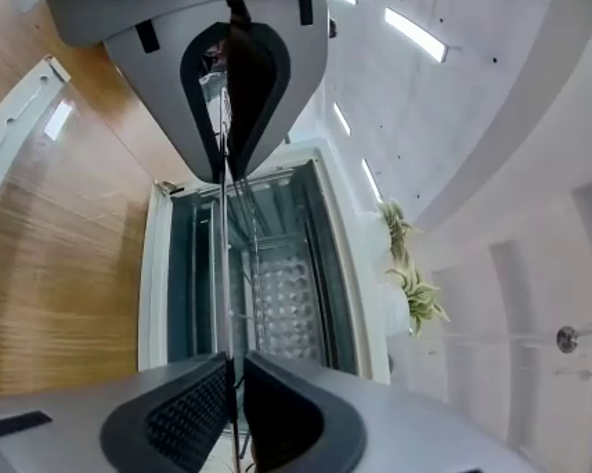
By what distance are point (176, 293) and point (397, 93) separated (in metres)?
4.74

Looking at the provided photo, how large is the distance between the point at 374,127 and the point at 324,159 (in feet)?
17.53

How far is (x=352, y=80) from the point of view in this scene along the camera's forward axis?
4.77 m

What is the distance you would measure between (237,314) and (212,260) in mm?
159

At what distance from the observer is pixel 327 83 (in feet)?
17.29

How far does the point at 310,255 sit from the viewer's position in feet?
1.37

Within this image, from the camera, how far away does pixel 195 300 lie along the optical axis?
10.26 inches

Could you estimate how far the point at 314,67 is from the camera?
0.09 meters

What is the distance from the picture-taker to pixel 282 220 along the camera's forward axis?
390 millimetres

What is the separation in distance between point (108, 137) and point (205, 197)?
15.5 cm

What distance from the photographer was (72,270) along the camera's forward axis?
11.5 centimetres

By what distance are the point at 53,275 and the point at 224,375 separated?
165mm

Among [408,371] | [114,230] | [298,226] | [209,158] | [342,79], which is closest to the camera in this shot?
[209,158]

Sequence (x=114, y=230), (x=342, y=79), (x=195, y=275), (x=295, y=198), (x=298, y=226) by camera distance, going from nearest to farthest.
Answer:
(x=114, y=230) < (x=195, y=275) < (x=295, y=198) < (x=298, y=226) < (x=342, y=79)

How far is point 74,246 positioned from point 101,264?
3.6cm

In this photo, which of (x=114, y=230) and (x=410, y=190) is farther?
(x=410, y=190)

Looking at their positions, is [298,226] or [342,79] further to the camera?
[342,79]

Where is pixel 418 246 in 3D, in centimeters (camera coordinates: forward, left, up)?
(215.1, -129.0, -9.1)

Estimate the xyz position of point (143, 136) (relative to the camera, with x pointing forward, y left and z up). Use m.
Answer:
(0.253, 0.227, 0.165)

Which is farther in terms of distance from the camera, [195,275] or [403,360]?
[403,360]

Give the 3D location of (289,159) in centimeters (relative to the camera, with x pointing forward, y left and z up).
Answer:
(26.4, 0.6, 9.8)

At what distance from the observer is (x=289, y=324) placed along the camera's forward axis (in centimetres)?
40.8

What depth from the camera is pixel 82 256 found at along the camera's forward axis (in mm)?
128
